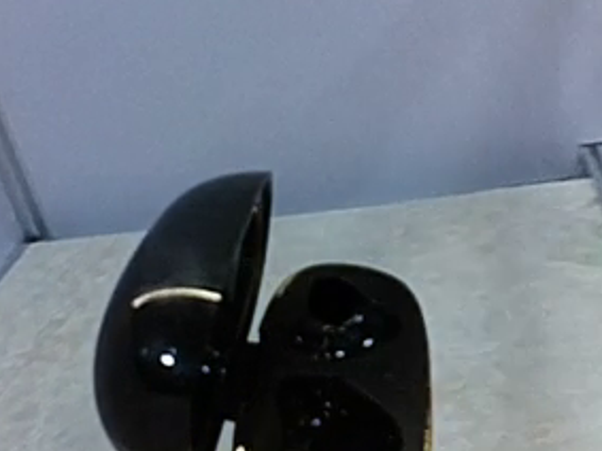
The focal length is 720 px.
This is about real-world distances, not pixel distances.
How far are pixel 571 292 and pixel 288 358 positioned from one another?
1.819 ft

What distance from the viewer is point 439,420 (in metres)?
0.510

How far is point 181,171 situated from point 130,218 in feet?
0.371

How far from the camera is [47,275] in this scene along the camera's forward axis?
837 mm

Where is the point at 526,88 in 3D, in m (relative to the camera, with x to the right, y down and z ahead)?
(0.252, -0.151, 0.772)

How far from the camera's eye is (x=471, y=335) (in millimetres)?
581

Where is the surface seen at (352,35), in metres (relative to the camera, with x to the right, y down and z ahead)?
(0.056, -0.209, 0.777)

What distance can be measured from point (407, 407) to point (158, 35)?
2.599 ft

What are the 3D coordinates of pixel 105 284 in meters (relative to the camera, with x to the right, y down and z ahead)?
(-0.218, 0.067, 0.791)

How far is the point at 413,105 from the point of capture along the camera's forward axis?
807 millimetres

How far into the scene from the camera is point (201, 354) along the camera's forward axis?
81 millimetres

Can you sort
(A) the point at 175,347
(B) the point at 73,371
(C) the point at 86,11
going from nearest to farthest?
(A) the point at 175,347, (B) the point at 73,371, (C) the point at 86,11

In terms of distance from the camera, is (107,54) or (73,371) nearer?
(73,371)

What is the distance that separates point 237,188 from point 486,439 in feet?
1.414

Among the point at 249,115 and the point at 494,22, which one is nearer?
the point at 494,22

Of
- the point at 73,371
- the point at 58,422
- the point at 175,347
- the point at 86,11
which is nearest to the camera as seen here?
the point at 175,347

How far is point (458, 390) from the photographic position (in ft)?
1.736

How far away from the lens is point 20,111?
2.979ft

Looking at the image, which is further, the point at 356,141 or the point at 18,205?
the point at 18,205

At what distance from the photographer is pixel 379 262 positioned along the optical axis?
2.312ft

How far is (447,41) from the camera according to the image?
762mm

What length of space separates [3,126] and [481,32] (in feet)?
2.063

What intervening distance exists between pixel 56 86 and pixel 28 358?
36.4cm
